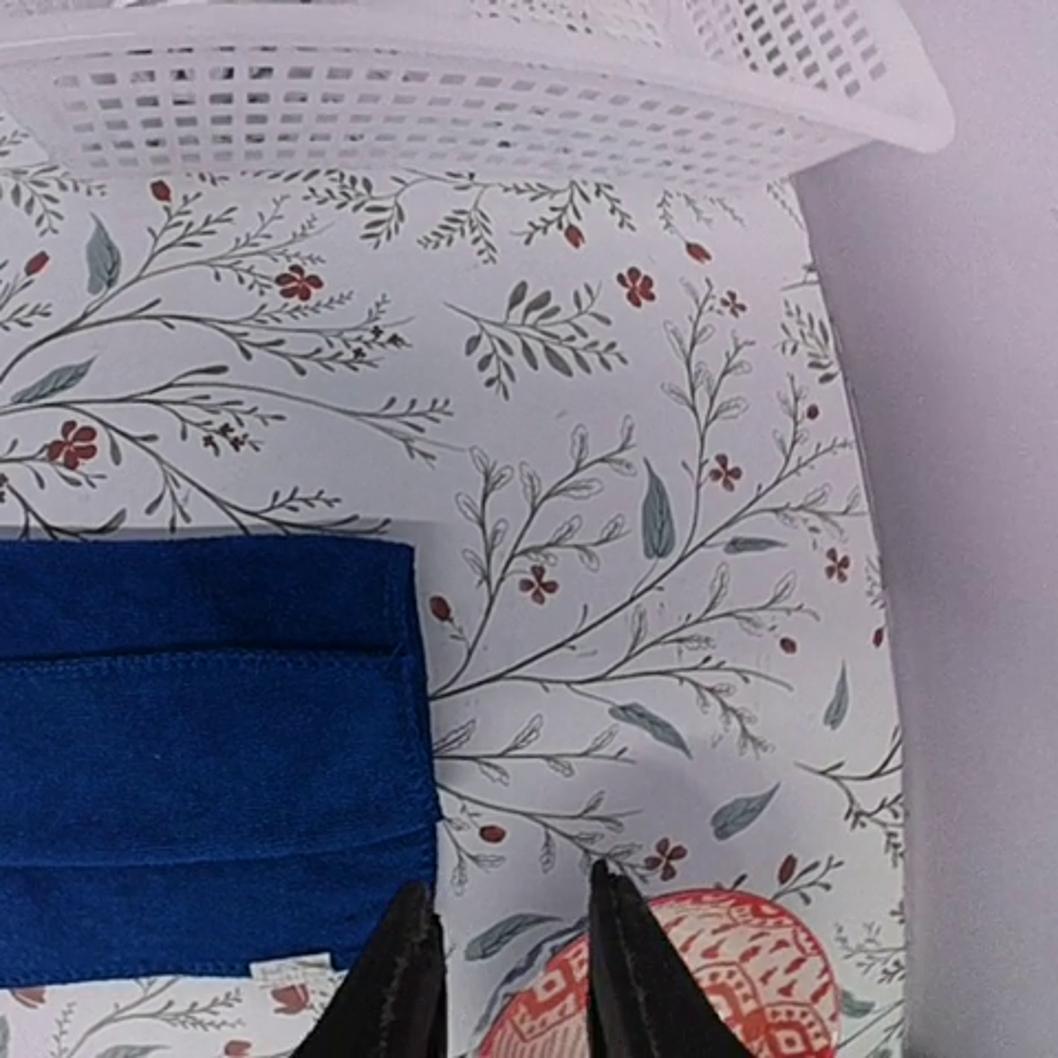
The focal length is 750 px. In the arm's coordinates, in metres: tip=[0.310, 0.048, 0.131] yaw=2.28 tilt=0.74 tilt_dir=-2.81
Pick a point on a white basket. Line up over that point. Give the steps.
White basket: at (686, 67)
Where the gripper would land: (382, 804)
Error right in the image ~ 0.060 m
Error up in the image ~ 0.186 m
Image right, in the arm's axes = (cos(yaw), sin(yaw)) = (cos(2.28), sin(2.28)) = (-0.651, 0.759)
Image up, in the arm's axes = (-sin(yaw), cos(yaw)) = (-0.759, -0.651)
Move = error right * image right + error up * image up = 0.060 * (-0.651, 0.759) + 0.186 * (-0.759, -0.651) = (-0.180, -0.076) m
Goal = tip + move = (0.310, 0.048) + (-0.180, -0.076) = (0.130, -0.028) m
Distance to move = sqrt((-0.180)**2 + (-0.076)**2) = 0.195 m
Already lined up (within 0.02 m)? 0.195 >= 0.02, so no
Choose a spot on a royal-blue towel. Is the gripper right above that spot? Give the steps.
Royal-blue towel: at (89, 761)
Where the gripper would land: (382, 804)
Error right in the image ~ -0.084 m
Error up in the image ~ 0.009 m
Image right, in the arm's axes = (cos(yaw), sin(yaw)) = (cos(2.28), sin(2.28)) = (-0.651, 0.759)
Image up, in the arm's axes = (-sin(yaw), cos(yaw)) = (-0.759, -0.651)
Move = error right * image right + error up * image up = -0.084 * (-0.651, 0.759) + 0.009 * (-0.759, -0.651) = (0.048, -0.070) m
Goal = tip + move = (0.310, 0.048) + (0.048, -0.070) = (0.358, -0.022) m
Distance to move = sqrt(0.048**2 + (-0.070)**2) = 0.085 m
Lined up (within 0.02 m)? 0.085 >= 0.02, so no
